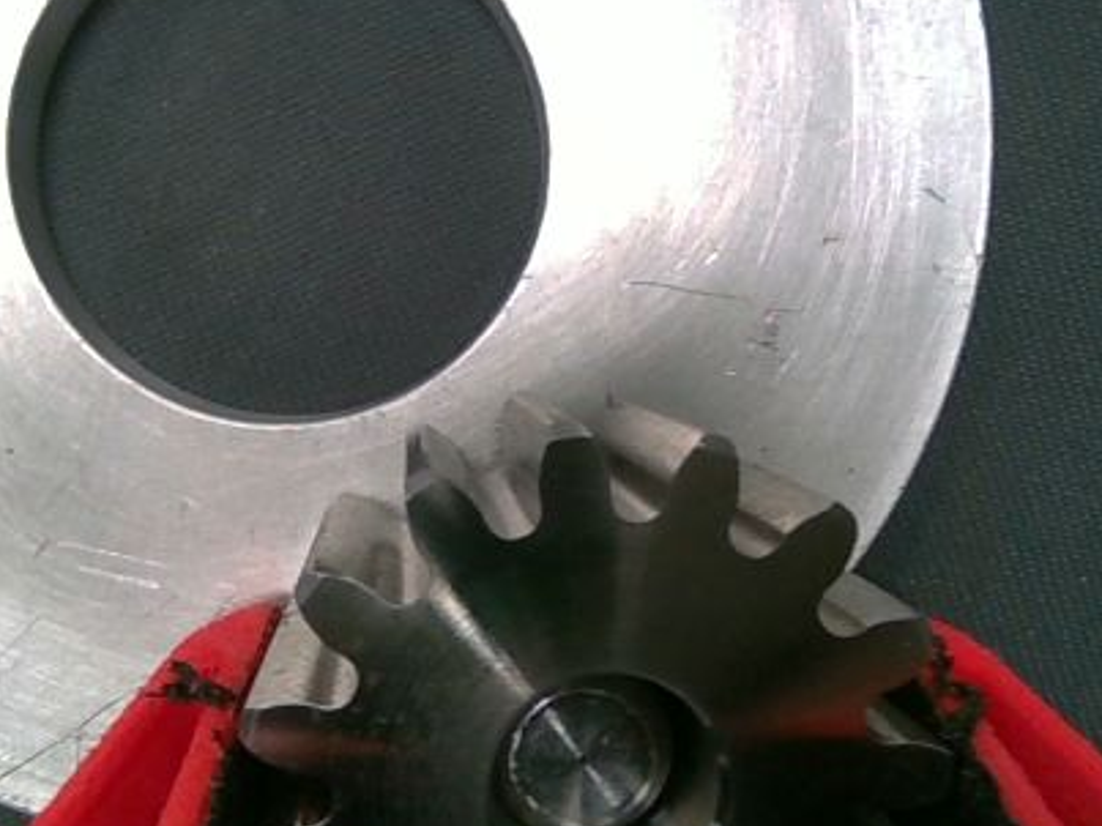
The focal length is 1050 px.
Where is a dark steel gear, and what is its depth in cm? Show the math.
Pixel: (597, 739)
Opposite edges: (244, 717), (901, 717)
Size in the image = 901 − 244 = 657 px
Actual size ≈ 4.6 cm
Distance = focal length × actual size ÷ size in the image = 1050 × 4.6 ÷ 657 = 7.4 cm
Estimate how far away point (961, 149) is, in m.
0.10
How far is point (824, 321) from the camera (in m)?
0.10
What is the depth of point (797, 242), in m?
0.10
